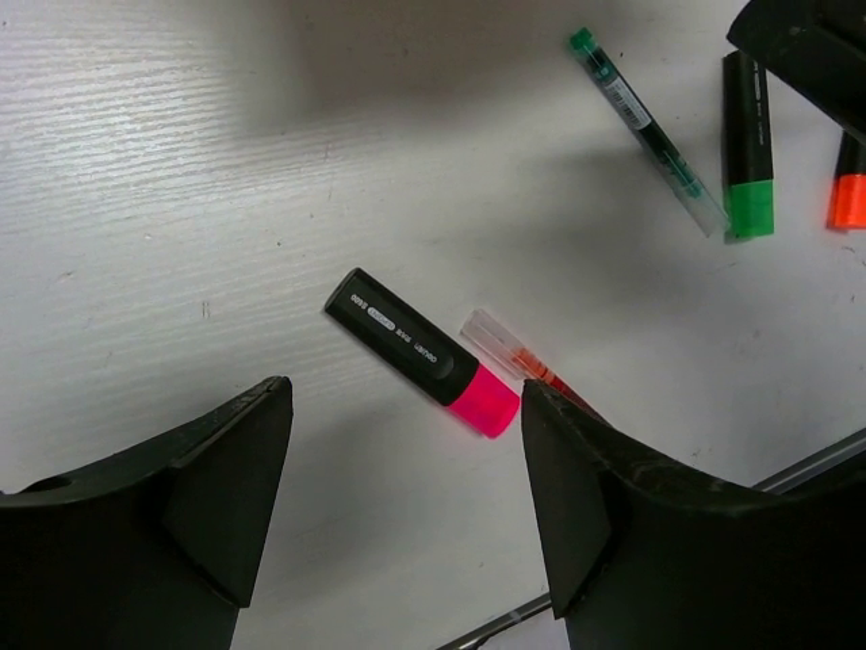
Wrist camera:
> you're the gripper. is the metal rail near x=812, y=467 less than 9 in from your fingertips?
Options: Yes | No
No
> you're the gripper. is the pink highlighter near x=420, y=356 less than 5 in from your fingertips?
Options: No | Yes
Yes
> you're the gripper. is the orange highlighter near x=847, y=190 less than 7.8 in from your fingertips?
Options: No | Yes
No
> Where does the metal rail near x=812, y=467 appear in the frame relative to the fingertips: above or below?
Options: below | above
below
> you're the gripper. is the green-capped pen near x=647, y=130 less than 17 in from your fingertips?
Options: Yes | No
Yes
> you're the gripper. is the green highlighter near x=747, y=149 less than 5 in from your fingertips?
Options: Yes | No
No
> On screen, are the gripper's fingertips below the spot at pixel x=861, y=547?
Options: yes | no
no
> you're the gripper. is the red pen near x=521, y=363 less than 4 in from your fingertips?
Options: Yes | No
No
